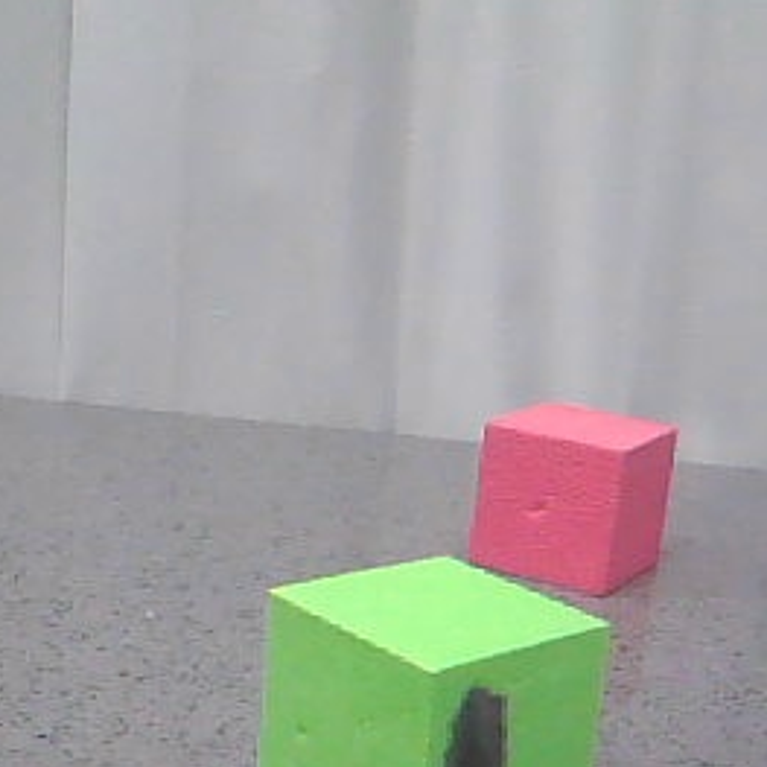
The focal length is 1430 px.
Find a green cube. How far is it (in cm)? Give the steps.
Location: (377, 651)
Opposite edges: (262, 704), (597, 726)
Span in the image = √((597 - 262)² + (726 - 704)²) = 336 px
Physical span ≈ 8.2 cm
Depth = focal length · physical span / span in the image = 1430 · 8.2 / 336 = 34.9 cm
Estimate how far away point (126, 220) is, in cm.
76.1
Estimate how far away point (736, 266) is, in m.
0.759
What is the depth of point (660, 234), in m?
0.753
